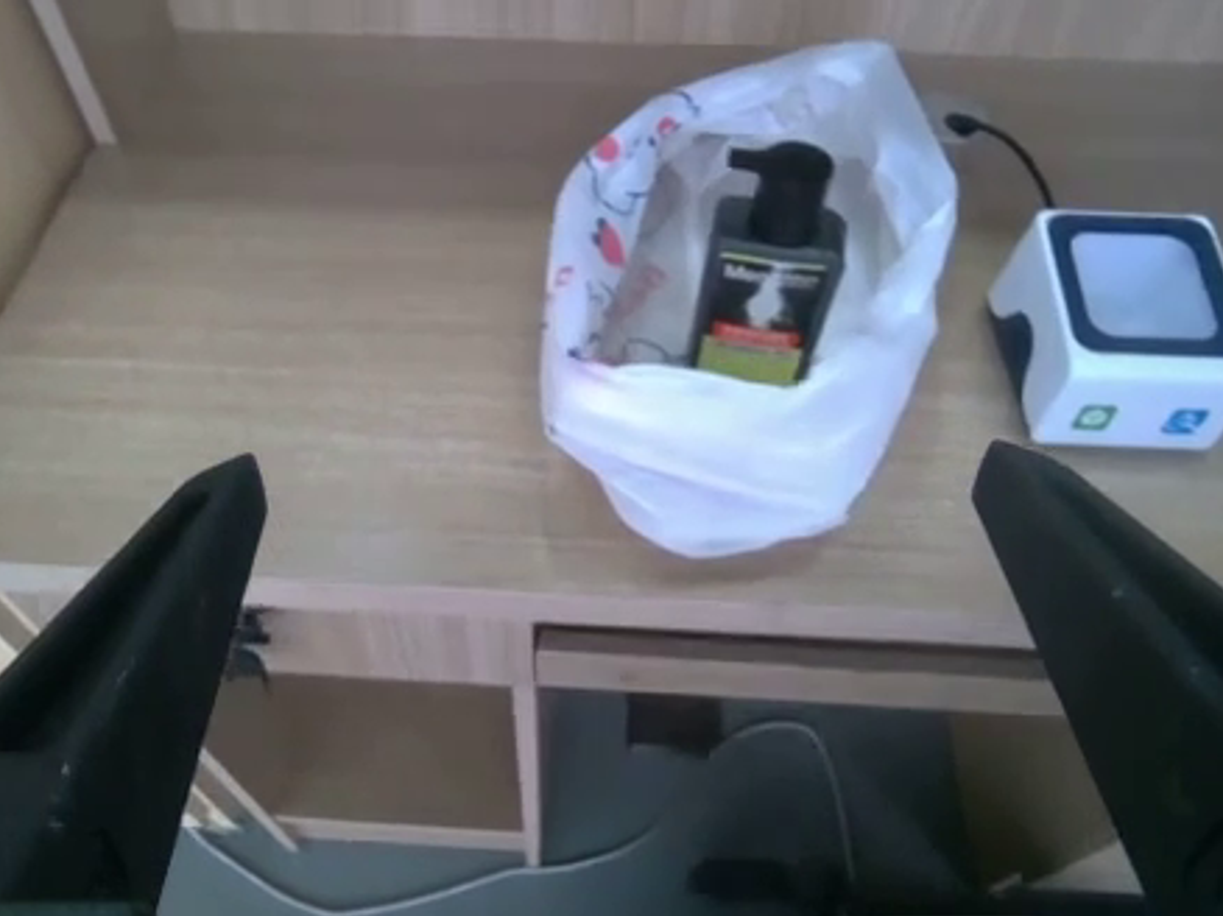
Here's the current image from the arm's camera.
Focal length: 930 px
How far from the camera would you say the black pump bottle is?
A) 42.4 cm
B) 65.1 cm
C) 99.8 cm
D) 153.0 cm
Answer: A
